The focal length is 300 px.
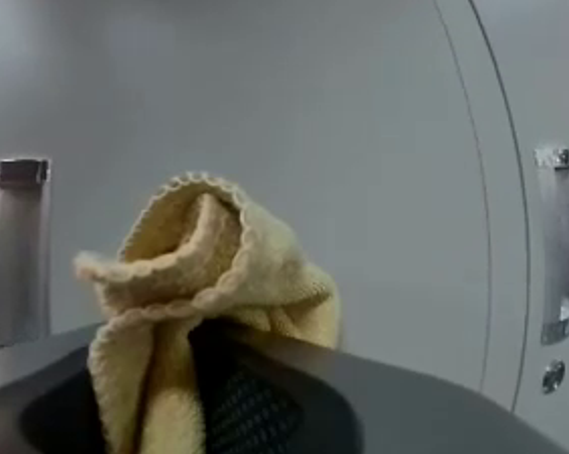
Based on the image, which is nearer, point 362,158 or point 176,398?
point 176,398

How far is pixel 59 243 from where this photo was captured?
4.16 inches

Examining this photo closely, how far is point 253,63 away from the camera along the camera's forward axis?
0.127 meters

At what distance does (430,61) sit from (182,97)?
12.9 cm

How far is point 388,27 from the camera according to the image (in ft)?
0.473

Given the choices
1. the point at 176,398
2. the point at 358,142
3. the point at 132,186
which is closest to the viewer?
the point at 176,398

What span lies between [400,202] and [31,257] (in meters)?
0.165

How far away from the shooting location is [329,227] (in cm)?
13.3

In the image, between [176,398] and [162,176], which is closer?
[176,398]

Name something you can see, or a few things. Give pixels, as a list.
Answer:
- cloth (184, 315)

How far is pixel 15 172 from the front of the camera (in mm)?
99

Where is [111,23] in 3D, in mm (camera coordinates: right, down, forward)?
(-78, -100, 110)

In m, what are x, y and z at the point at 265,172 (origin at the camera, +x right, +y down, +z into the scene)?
(-0.007, -0.022, 0.127)

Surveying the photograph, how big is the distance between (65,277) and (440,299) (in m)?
0.167

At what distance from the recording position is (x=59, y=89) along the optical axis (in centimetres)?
10.4

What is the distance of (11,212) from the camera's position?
9.9 centimetres

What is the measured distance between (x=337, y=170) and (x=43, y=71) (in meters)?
0.148

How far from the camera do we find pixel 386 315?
0.456 ft
